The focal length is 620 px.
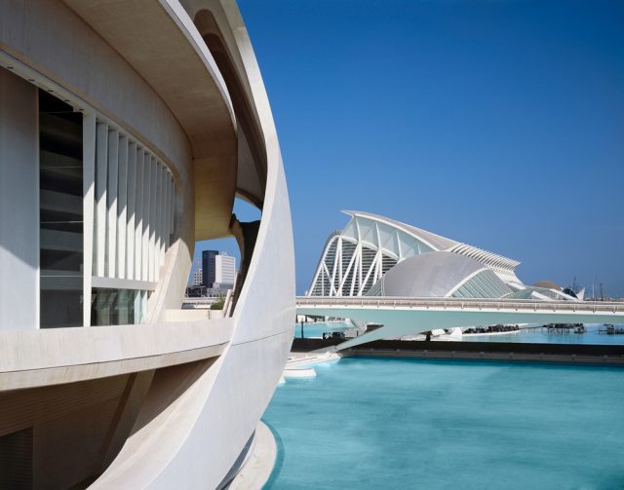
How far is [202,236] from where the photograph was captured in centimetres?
2731

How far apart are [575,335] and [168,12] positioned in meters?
60.1

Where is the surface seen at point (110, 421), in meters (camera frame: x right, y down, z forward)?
(-3.90, 3.42, 11.98)

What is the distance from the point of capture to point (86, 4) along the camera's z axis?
8570mm

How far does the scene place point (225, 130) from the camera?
599 inches

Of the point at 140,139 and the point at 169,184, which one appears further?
the point at 169,184

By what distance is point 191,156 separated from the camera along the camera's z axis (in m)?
16.6

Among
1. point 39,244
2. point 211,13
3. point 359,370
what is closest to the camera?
point 39,244

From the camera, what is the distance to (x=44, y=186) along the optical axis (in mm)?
8859

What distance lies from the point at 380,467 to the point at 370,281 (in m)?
59.2

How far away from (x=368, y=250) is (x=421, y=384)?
48.3m

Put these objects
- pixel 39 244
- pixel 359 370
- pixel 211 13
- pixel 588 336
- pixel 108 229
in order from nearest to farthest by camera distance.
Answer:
pixel 39 244 < pixel 108 229 < pixel 211 13 < pixel 359 370 < pixel 588 336

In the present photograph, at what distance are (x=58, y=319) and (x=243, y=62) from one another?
6.36 m

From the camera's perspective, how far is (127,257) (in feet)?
36.5

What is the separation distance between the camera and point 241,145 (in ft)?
61.9

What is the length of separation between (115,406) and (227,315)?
305 cm

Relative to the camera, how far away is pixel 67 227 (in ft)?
30.1

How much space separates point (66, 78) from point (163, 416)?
4795 mm

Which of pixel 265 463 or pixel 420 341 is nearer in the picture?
pixel 265 463

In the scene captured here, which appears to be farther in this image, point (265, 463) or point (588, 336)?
point (588, 336)

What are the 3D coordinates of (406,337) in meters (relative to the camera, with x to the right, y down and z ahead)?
(7.51, 7.40, 49.44)

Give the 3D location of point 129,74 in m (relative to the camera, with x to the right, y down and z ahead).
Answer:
(-3.17, -2.96, 10.73)

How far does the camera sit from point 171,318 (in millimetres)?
13570
